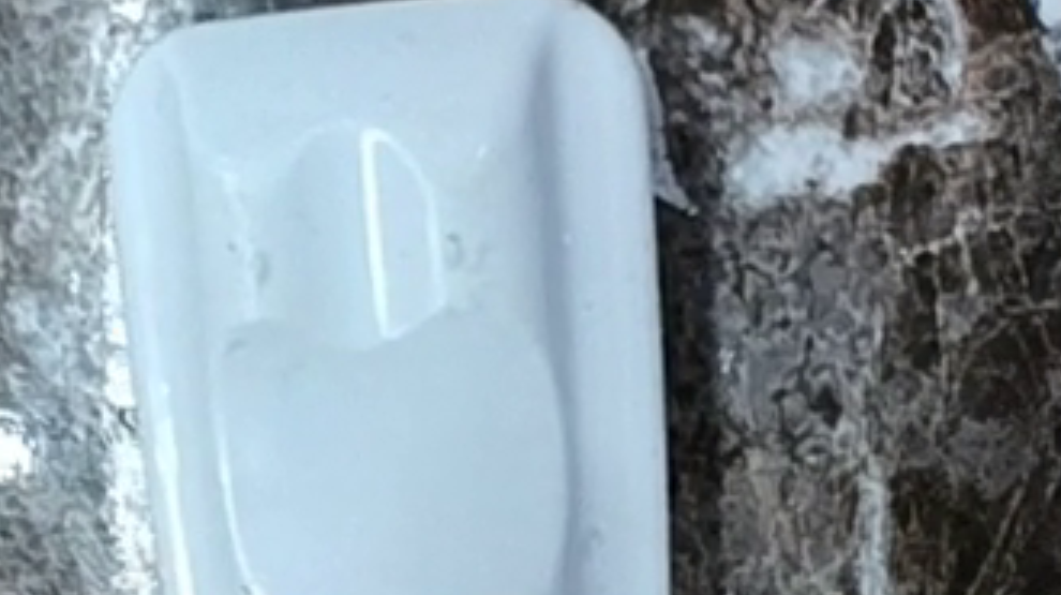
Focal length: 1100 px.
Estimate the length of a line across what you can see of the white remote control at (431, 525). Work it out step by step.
True size ~ 4.6 cm
Opposite edges: (155, 538), (665, 515)
Apparent size = sqrt((665 - 155)**2 + (538 - 515)**2) = 511 px
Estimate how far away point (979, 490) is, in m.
0.106
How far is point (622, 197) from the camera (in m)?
0.089
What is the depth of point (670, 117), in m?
0.105
